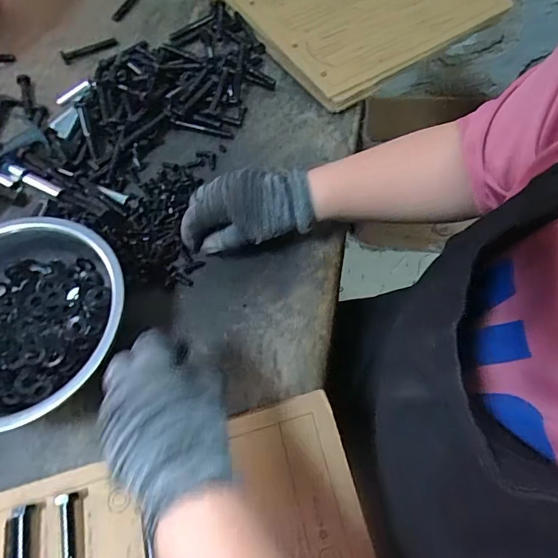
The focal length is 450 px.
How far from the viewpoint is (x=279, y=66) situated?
1.907 ft

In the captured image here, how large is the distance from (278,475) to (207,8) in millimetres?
643

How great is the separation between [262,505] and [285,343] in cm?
12.8

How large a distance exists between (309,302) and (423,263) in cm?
92.0

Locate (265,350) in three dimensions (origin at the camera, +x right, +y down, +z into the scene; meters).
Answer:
(-0.011, 0.064, 0.413)

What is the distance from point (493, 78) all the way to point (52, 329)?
1166 mm

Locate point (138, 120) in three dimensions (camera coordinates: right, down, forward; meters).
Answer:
(-0.163, -0.186, 0.521)

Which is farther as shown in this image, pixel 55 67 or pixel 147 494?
pixel 55 67

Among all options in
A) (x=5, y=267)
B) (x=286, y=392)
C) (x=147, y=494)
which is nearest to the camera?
(x=147, y=494)

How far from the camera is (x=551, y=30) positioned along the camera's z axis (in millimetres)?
963

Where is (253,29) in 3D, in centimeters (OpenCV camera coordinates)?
(-3.5, -35.2, 60.5)

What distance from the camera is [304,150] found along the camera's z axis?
515mm

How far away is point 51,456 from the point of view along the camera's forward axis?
397 mm

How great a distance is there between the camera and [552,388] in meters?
0.200

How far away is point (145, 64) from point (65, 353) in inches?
14.75

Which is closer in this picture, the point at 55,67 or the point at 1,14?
the point at 55,67

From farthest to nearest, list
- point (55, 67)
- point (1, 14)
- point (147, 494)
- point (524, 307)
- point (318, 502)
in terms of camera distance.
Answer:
point (1, 14), point (55, 67), point (318, 502), point (147, 494), point (524, 307)

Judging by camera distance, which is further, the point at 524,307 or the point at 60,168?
the point at 60,168

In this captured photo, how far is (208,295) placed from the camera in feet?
1.464

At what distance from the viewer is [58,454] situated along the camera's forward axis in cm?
39.6

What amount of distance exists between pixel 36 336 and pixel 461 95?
1.141m

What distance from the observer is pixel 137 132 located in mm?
520

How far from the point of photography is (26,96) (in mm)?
600
